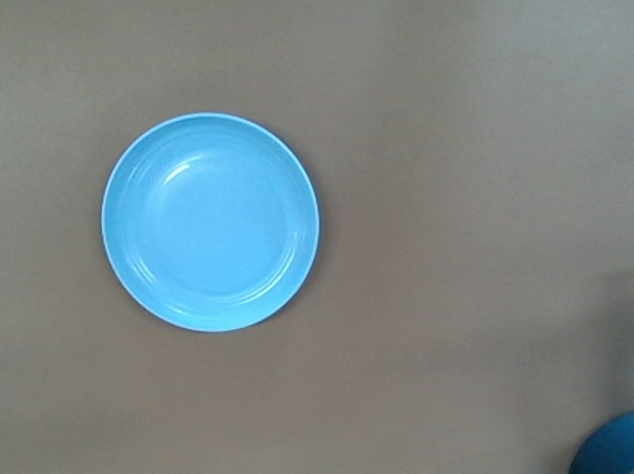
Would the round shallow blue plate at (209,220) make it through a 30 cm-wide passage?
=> Yes
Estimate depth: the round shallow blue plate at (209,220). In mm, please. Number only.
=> 541
